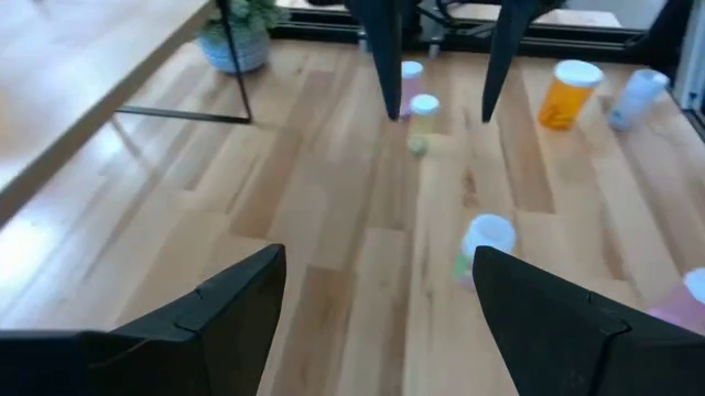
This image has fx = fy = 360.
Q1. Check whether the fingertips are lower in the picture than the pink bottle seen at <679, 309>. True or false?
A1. False

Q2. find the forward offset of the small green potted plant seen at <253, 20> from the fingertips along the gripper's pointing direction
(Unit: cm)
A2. Approximately 39.0 cm

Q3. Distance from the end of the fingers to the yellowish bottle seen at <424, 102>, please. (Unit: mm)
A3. Approximately 273 mm

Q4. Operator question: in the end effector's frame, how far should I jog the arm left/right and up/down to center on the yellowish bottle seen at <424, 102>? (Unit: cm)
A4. Right: 5.7 cm, then up: 2.7 cm

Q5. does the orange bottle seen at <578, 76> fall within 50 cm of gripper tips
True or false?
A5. True

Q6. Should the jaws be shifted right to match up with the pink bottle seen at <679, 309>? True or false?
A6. True

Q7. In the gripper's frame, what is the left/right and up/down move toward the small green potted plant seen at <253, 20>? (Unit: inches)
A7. Left: 5.4 in, then up: 4.6 in

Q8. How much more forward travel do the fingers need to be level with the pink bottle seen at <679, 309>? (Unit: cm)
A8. Approximately 10.2 cm

